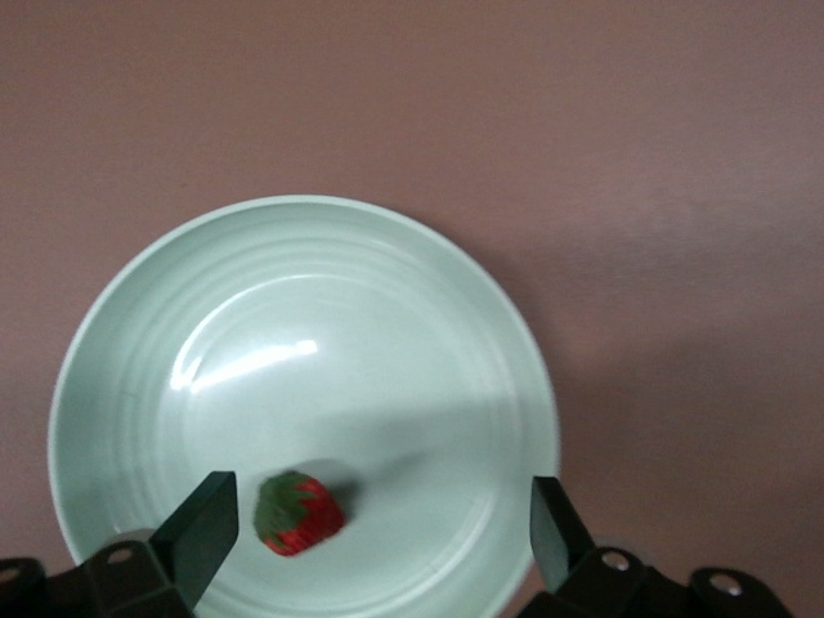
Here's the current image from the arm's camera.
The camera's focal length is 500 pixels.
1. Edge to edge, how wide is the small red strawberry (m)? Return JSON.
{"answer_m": 0.031}
